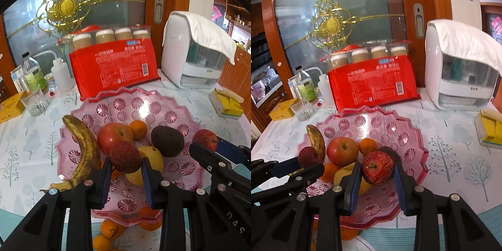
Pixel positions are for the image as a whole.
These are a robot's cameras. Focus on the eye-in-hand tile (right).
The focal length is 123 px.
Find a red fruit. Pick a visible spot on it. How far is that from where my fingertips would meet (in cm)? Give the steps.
Where the fingertips would meet: at (378, 167), depth: about 12.9 cm
Red fruit: at (378, 168), depth: about 10.5 cm
Forward = object depth - fingertip depth = 10.5 - 12.9 = -2.4 cm
Right of the fingertips: about 0.0 cm
Down from the fingertips: about -0.6 cm
Distance = sqrt(forward^2 + right^2 + down^2) = sqrt((-2.4)^2 + 0.0^2 + (-0.6)^2) = 2.5 cm
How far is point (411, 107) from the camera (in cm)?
39.5
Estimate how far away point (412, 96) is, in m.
0.40
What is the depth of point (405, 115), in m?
0.37
